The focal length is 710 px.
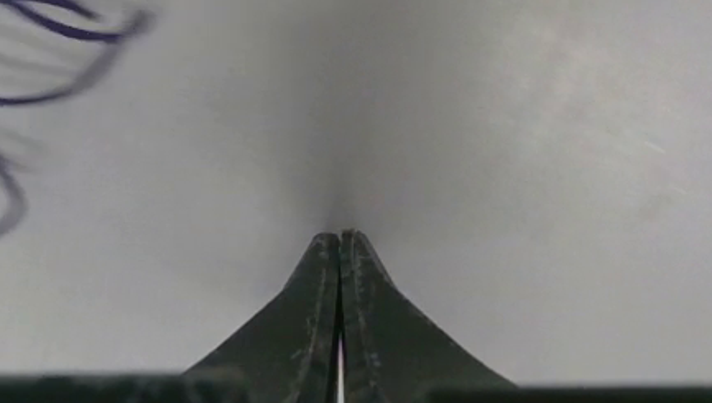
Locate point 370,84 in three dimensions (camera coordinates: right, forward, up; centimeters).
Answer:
(0.3, 14.4, 2.4)

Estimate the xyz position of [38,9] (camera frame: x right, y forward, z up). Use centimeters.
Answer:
(-6.5, 14.2, 3.9)

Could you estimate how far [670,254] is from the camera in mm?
153

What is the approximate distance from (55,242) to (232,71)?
58 mm

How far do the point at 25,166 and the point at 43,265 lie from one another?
24mm

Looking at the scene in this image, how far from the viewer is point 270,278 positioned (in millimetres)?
160

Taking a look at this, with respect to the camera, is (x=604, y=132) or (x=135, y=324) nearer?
(x=604, y=132)

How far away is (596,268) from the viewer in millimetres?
155

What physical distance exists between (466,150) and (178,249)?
6.7cm

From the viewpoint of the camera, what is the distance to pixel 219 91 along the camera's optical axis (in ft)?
0.48

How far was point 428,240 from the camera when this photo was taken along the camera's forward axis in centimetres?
15.5

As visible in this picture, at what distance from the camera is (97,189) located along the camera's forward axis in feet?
0.51

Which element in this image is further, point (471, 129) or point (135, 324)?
point (135, 324)

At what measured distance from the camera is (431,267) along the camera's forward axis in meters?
0.16

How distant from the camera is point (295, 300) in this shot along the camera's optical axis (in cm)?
10.5

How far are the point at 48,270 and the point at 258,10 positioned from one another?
78 millimetres

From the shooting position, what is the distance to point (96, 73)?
5.74 inches

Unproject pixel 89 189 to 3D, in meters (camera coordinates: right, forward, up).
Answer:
(-0.059, 0.155, 0.003)

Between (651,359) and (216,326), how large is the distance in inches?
3.89

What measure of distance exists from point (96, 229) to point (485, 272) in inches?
3.42
